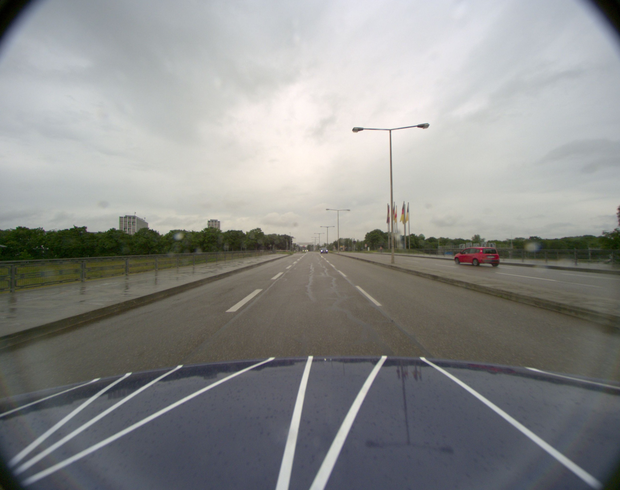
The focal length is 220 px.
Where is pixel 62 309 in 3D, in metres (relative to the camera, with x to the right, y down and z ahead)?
(-6.78, 1.68, 5.93)

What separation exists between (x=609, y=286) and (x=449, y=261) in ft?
64.9

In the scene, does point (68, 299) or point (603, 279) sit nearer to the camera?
point (68, 299)

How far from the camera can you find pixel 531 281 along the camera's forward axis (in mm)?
10007

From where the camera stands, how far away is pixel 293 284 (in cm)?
1030

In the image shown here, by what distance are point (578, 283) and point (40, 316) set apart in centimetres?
1873

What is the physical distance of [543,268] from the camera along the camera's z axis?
16349 mm

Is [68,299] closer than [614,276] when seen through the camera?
Yes

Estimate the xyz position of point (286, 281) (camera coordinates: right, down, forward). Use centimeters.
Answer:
(-131, 175, 1139)

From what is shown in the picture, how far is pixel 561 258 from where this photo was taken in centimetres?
1914

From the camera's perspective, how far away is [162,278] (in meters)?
11.5

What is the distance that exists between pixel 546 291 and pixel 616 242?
57.0ft

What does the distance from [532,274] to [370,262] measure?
10351mm

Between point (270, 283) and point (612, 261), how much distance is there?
24.5 metres

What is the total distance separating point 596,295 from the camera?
23.0 feet

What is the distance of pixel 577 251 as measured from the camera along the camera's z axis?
17995 mm

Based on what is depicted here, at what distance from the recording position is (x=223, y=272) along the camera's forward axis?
1480 centimetres

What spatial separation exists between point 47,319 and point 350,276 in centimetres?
1119

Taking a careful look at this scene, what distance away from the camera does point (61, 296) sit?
7352 millimetres

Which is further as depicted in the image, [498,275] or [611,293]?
[498,275]

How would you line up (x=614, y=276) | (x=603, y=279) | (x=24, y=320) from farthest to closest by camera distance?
(x=614, y=276) → (x=603, y=279) → (x=24, y=320)

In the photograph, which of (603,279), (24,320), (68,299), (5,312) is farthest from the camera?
(603,279)

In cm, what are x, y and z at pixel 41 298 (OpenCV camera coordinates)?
(-864, 165, 698)
